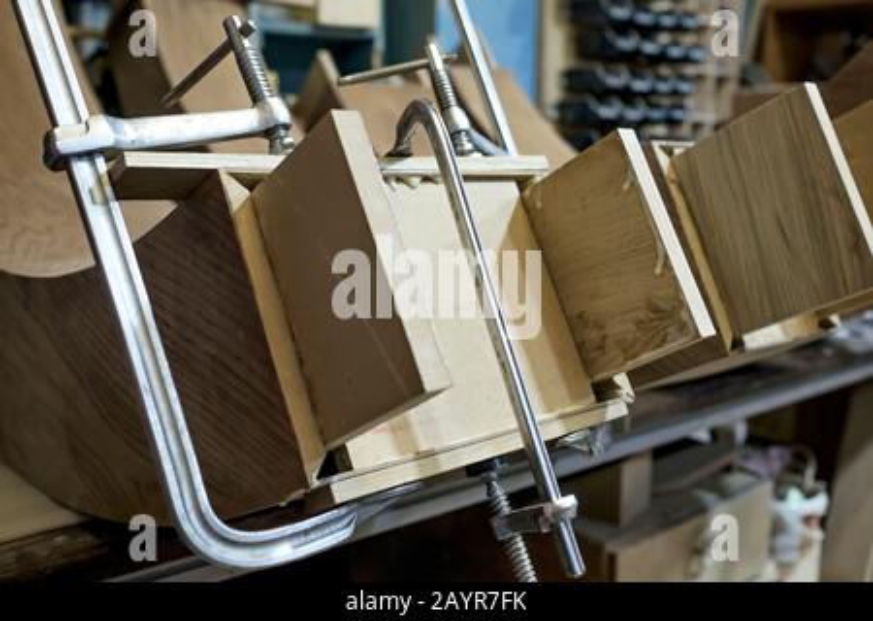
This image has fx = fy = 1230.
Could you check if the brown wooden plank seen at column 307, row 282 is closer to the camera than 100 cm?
Yes.
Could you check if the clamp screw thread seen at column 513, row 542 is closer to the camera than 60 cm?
No.
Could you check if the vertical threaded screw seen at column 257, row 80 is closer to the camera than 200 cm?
Yes.
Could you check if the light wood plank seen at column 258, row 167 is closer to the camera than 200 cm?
Yes.
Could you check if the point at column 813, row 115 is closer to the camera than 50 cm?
No.
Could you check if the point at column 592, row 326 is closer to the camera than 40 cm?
No.
